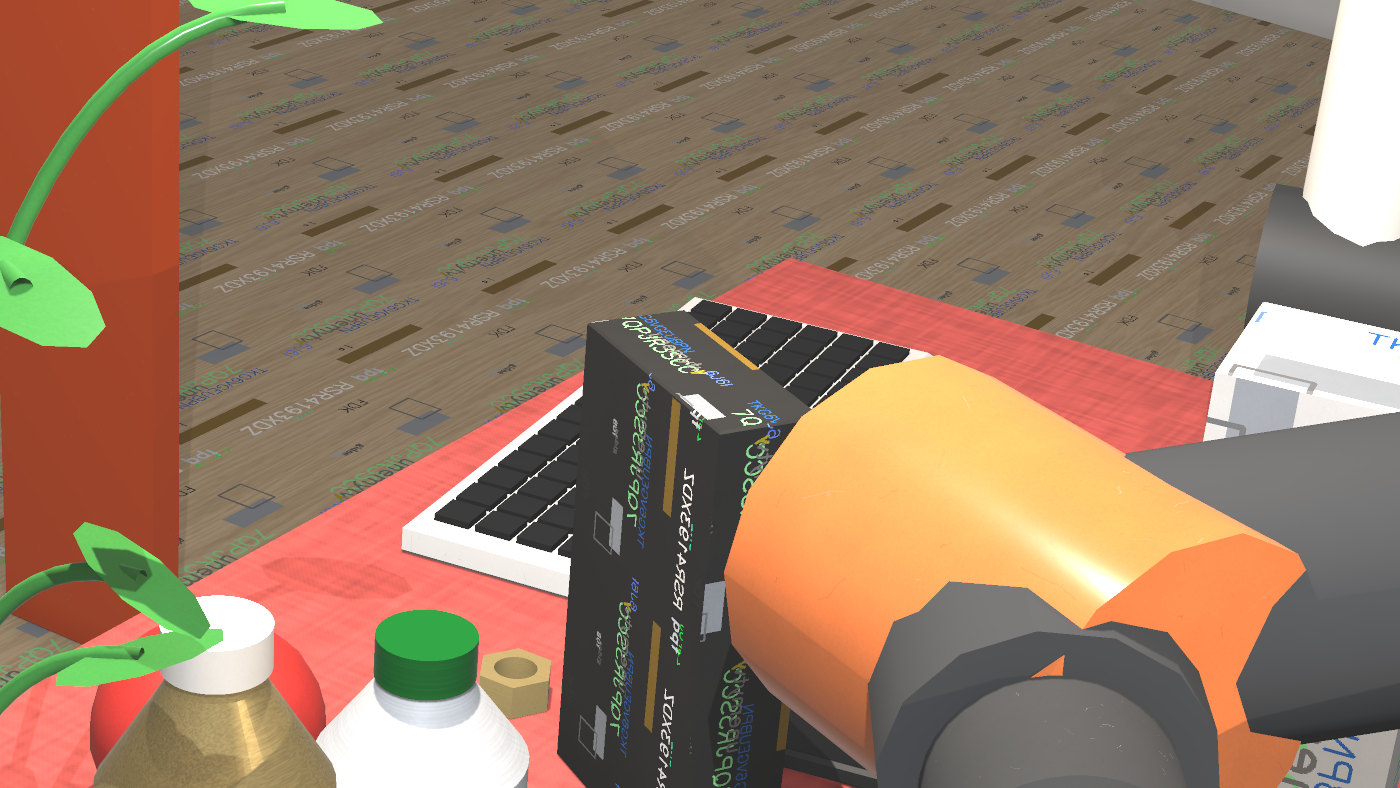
The surface at <713, 666> and the box located at <666, 561> are 4 cm apart.
Of the two, the nut located at <516, 682> and the surface at <821, 546>, the farther is the nut located at <516, 682>.
In camera coordinates, the surface at <415, 302> has a depth of 317 cm.
The direct distance between the surface at <808, 581> and the nut located at <516, 682> works out to 31 cm.
The box located at <666, 561> is at a depth of 84 cm.
The camera is separated from the surface at <558, 55> by 416 cm.
Relative to the camera, the surface at <774, 573> sits at a depth of 68 cm.
The surface at <808, 581> is at a depth of 67 cm.
